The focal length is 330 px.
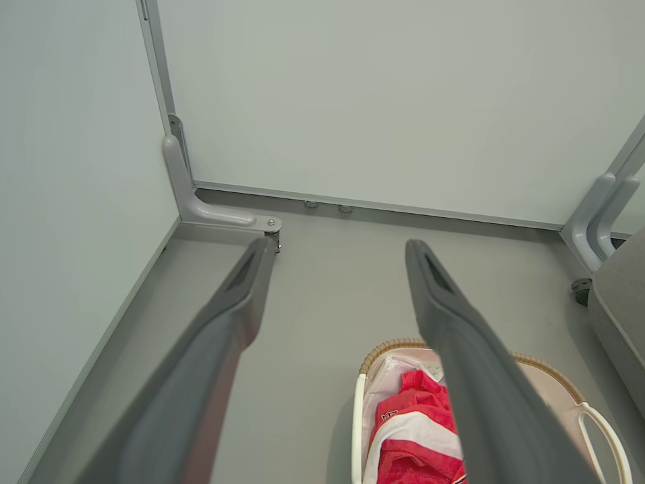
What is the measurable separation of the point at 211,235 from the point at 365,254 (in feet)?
1.176

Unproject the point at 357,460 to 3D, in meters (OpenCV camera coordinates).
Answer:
(0.035, 0.217, 0.326)

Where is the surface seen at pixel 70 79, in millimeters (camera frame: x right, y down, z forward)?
(-273, -176, 343)

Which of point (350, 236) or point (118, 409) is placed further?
point (350, 236)

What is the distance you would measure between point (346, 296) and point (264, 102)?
1.382 ft

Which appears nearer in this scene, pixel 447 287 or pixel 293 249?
pixel 447 287

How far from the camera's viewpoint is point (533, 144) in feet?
2.176

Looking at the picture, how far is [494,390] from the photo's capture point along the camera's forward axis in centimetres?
6.3

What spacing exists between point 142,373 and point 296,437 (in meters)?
0.264

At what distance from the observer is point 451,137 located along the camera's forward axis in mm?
665

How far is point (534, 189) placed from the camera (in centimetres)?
73.5

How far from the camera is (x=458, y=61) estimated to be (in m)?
0.569

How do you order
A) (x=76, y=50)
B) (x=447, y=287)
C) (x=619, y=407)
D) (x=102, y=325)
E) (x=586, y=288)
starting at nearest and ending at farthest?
(x=447, y=287), (x=76, y=50), (x=102, y=325), (x=619, y=407), (x=586, y=288)

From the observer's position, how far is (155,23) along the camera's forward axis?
21.52 inches

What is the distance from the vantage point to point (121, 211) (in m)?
0.478

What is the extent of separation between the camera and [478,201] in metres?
0.767

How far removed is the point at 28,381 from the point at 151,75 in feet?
1.445

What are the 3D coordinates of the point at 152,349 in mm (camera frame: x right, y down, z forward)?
(-286, 181, 556)

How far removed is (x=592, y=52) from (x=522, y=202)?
0.328m

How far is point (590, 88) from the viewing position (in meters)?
0.581

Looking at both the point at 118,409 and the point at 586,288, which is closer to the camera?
the point at 118,409

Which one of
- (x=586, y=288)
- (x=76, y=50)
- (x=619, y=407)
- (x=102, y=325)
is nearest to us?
(x=76, y=50)

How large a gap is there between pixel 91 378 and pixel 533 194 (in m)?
0.944
